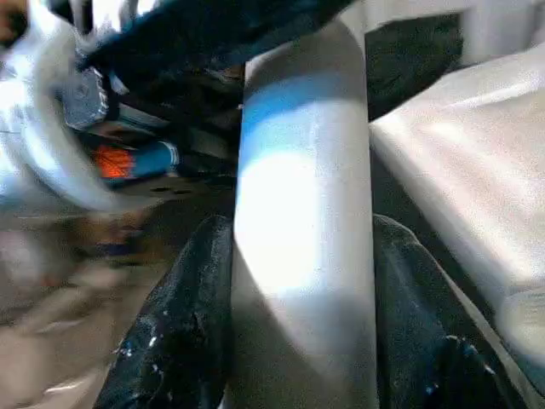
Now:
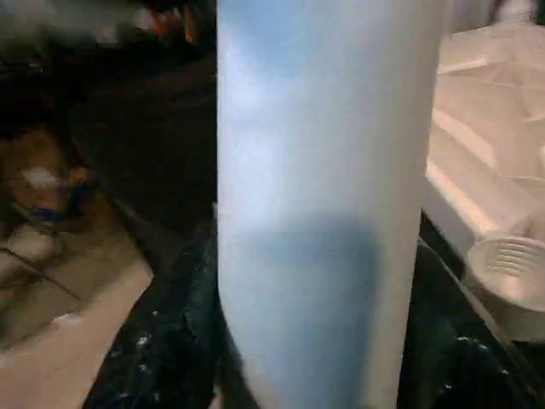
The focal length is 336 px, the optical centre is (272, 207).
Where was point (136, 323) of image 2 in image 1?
on the gripper
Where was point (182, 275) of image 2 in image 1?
on the gripper
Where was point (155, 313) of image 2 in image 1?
on the gripper
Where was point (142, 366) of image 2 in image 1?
on the gripper
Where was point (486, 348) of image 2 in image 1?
on the gripper
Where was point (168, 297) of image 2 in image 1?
on the gripper
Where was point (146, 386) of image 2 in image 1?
on the gripper
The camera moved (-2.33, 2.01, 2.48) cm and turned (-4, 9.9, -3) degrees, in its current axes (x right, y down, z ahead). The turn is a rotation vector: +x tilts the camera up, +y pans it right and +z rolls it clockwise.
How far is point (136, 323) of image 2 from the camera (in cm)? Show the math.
Same point in image 1: it moves with the camera, so can't triangulate
Depth by eye ≈ 6.1 cm
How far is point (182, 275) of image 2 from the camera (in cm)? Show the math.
Same point in image 1: it moves with the camera, so can't triangulate
Depth by eye ≈ 7.0 cm
